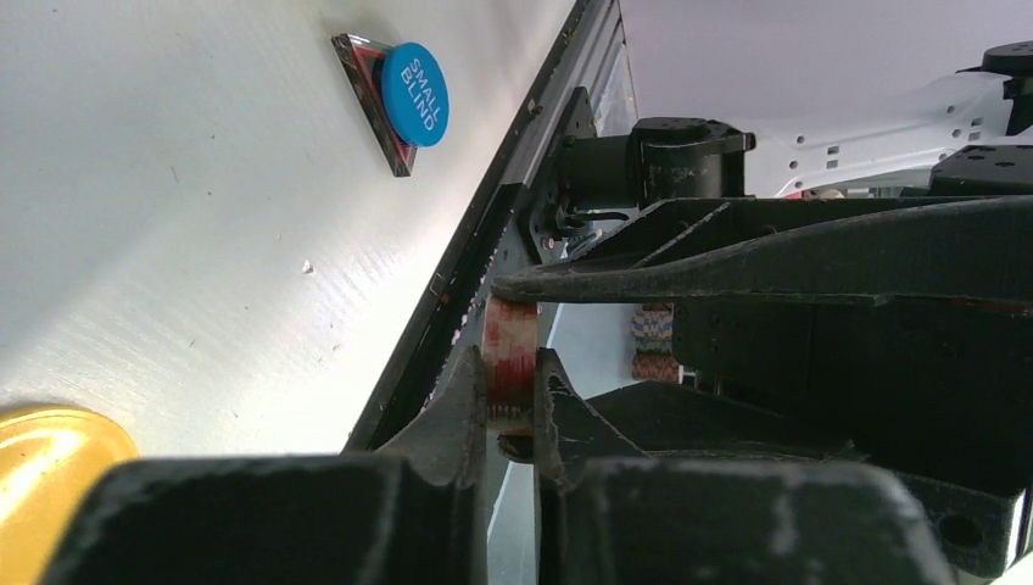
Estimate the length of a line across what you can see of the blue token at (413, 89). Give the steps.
Actual size ≈ 4.8 cm
Edges: (402, 44), (427, 145)
Size in pixels = √((427 - 402)² + (145 - 44)²) = 104 px
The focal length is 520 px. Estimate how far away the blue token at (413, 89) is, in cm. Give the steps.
Distance = focal length · actual size / size in pixels = 520 · 4.8 / 104 = 24.0 cm
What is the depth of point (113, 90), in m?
0.15
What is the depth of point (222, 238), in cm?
18.4
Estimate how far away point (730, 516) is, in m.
0.03
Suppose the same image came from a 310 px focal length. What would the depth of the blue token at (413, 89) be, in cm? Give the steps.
Distance = focal length · actual size / size in pixels = 310 · 4.8 / 104 = 14.3 cm
